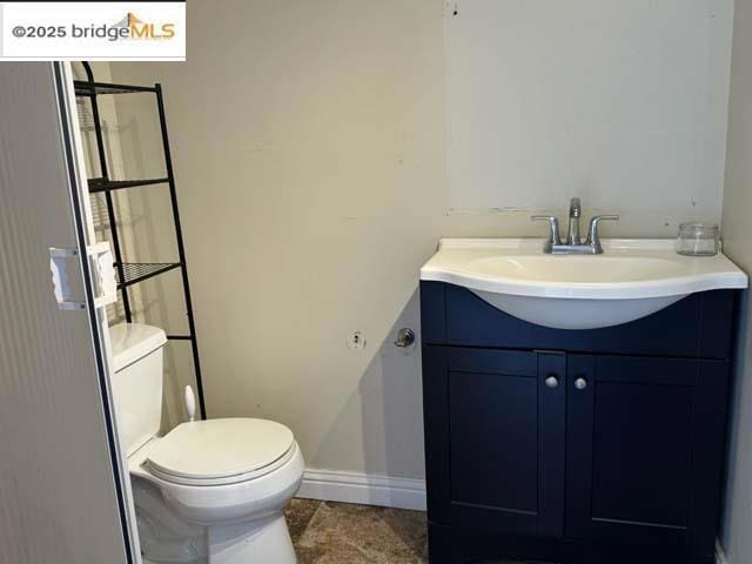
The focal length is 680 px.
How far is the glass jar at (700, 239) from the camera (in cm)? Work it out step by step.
Edge pixels: (676, 239), (720, 239)
Actual span ≈ 12.1 cm
Apparent span = 720 - 676 = 44 px
Depth = focal length · actual span / apparent span = 680 · 12.1 / 44 = 187.0 cm
